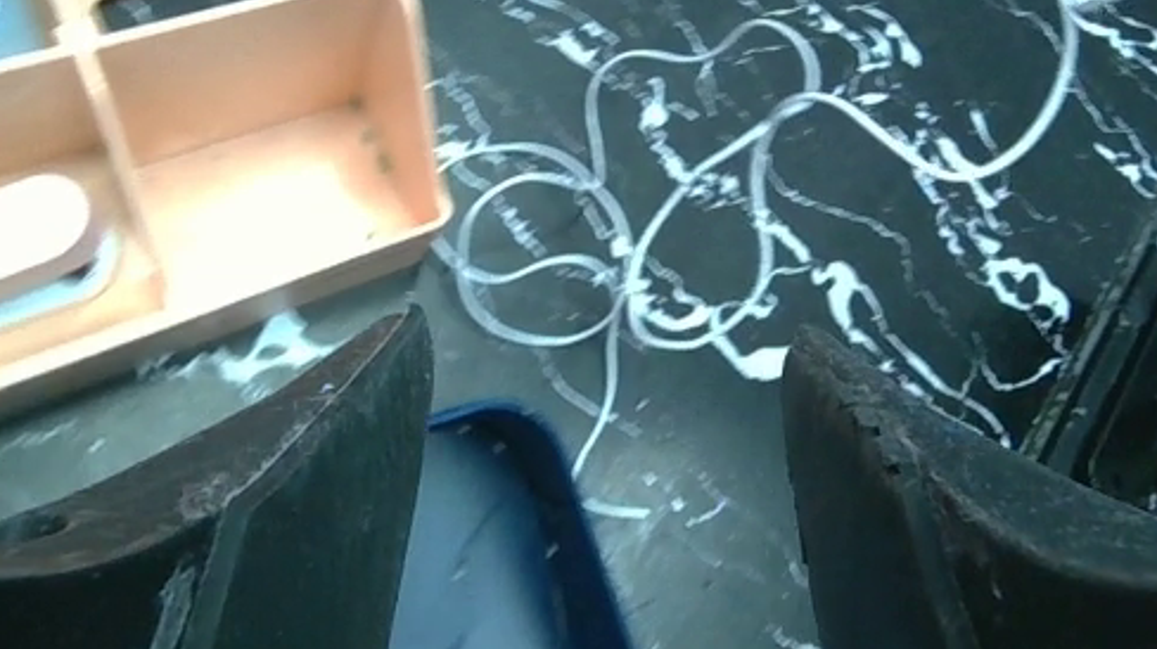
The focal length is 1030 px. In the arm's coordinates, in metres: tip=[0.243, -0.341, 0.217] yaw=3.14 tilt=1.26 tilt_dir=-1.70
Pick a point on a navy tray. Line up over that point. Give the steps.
Navy tray: pixel (510, 626)
Where the gripper would land: (389, 487)
Offset right in the picture ≈ 0.041 m
Offset up in the picture ≈ -0.041 m
Picture right, in the arm's axes = (cos(yaw), sin(yaw)) = (cos(3.14), sin(3.14)) = (-1.000, 0.002)
Picture up, in the arm's axes = (-sin(yaw), cos(yaw)) = (-0.002, -1.000)
Move = offset right * picture right + offset up * picture up = 0.041 * (-1.000, 0.002) + (-0.041) * (-0.002, -1.000) = (-0.041, 0.041) m
New position = tip + move = (0.243, -0.341) + (-0.041, 0.041) = (0.202, -0.300) m
Length of the move = sqrt((-0.041)^2 + 0.041^2) = 0.058 m
Lined up already (within 0.02 m)? 0.058 >= 0.02, so no
